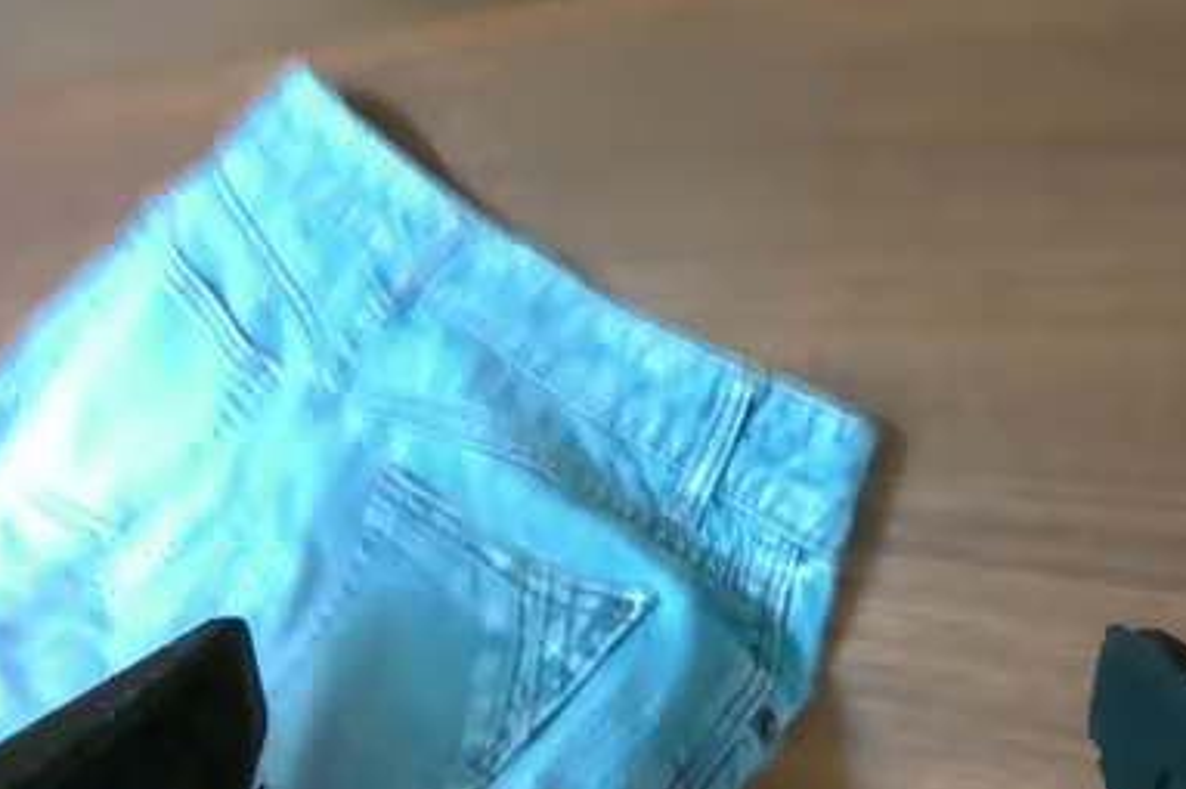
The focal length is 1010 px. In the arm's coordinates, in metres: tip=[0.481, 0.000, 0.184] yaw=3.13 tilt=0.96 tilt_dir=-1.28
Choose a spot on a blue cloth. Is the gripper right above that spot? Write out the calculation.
Blue cloth: pixel (332, 431)
Spot straight below the gripper: (996, 764)
Error right in the image ≈ -0.223 m
Error up in the image ≈ 0.112 m
Image right, in the arm's axes = (cos(yaw), sin(yaw)) = (cos(3.13), sin(3.13)) = (-1.000, 0.012)
Image up, in the arm's axes = (-sin(yaw), cos(yaw)) = (-0.012, -1.000)
Move = error right × image right + error up × image up = -0.223 × (-1.000, 0.012) + 0.112 × (-0.012, -1.000) = (0.222, -0.115) m
Target = tip + move = (0.481, 0.000) + (0.222, -0.115) = (0.703, -0.115) m
Distance to move = √(0.222² + (-0.115)²) = 0.250 m
Lined up (within 0.02 m)? 0.250 ≥ 0.02, so no
